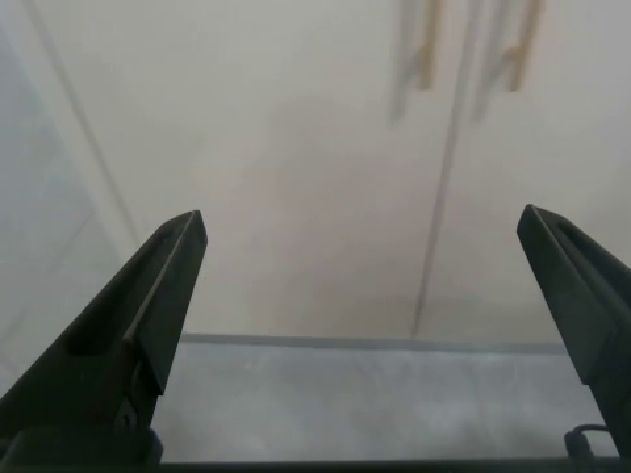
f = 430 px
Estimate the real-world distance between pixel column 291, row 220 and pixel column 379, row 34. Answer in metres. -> 0.234 m
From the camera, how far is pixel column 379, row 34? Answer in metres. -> 0.371 m
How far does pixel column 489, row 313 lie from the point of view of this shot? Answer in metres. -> 0.625 m
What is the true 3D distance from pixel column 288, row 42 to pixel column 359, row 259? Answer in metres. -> 0.284 m
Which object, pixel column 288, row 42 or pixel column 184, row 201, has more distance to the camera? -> pixel column 184, row 201
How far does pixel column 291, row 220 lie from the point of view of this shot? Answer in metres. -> 0.526 m
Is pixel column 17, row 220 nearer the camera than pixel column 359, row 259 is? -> yes
